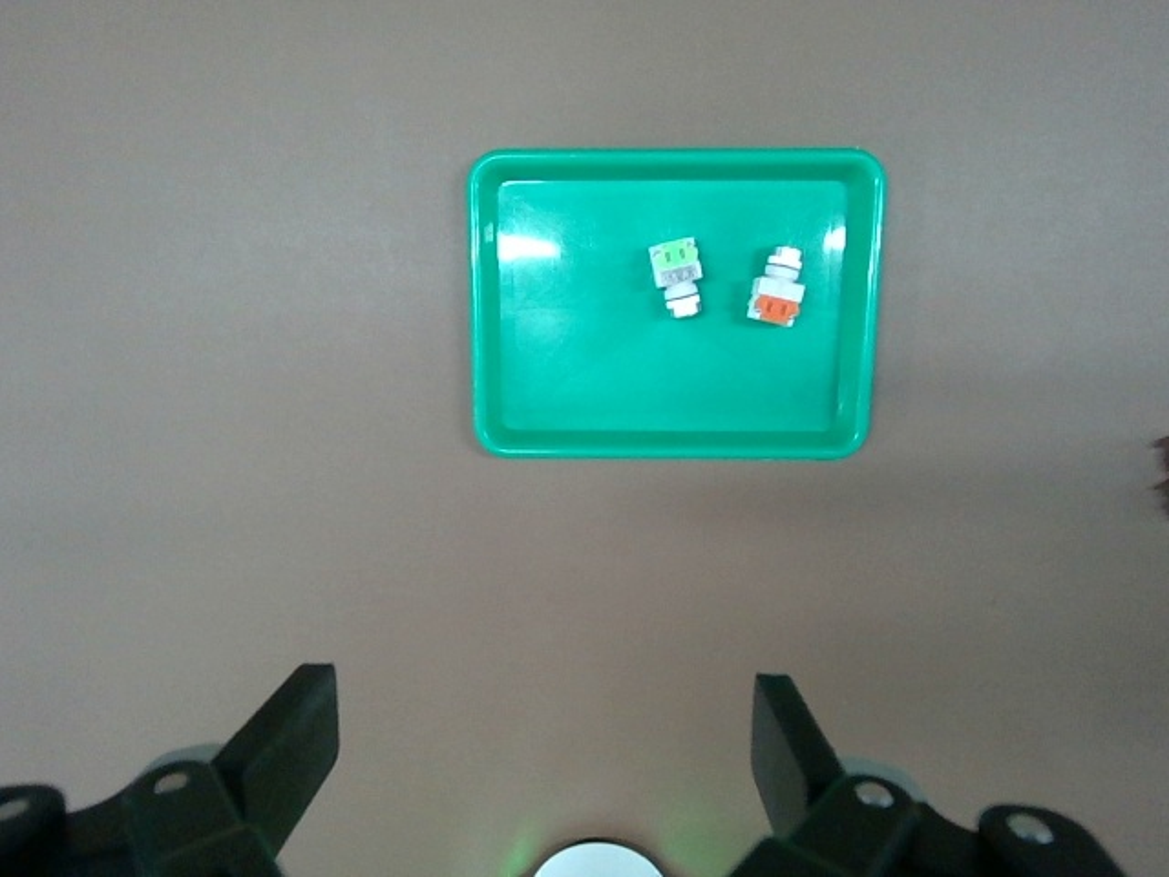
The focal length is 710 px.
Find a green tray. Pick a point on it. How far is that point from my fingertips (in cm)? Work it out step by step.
Where the fingertips would meet: at (545, 714), depth ≈ 16.4 cm
Green tray: at (587, 369), depth ≈ 62.3 cm
Ahead = object depth − fingertip depth = 62.3 − 16.4 = 45.9 cm
Right of the fingertips ≈ 0.8 cm
Down from the fingertips ≈ -12.9 cm
Distance = √(ahead² + right² + down²) = √(45.9² + 0.8² + (-12.9)²) = 47.7 cm
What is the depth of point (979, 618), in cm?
66.2
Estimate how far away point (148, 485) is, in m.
0.651
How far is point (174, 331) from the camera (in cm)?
62.2
